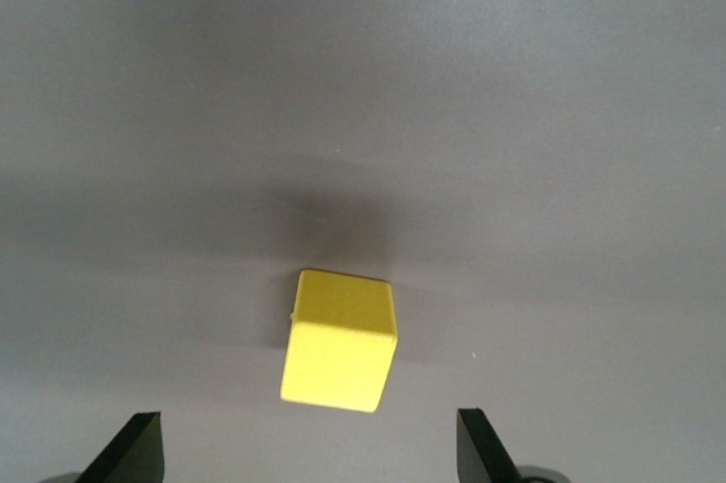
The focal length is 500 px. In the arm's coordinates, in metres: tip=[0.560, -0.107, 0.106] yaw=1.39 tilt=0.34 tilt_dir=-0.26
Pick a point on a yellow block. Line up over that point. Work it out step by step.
Yellow block: at (344, 326)
Going straight down, the gripper lands at: (325, 254)
Gap right in the image ≈ 0.010 m
Gap up in the image ≈ -0.014 m
Image right, in the arm's axes = (cos(yaw), sin(yaw)) = (cos(1.39), sin(1.39)) = (0.180, 0.984)
Image up, in the arm's axes = (-sin(yaw), cos(yaw)) = (-0.984, 0.180)
Move = gap right × image right + gap up × image up = 0.010 × (0.180, 0.984) + (-0.014) × (-0.984, 0.180) = (0.016, 0.007) m
Goal = tip + move = (0.560, -0.107) + (0.016, 0.007) = (0.576, -0.100) m
Length of the move = √(0.016² + 0.007²) = 0.017 m
Lined up to begin with (within 0.02 m)? 0.017 < 0.02, so yes
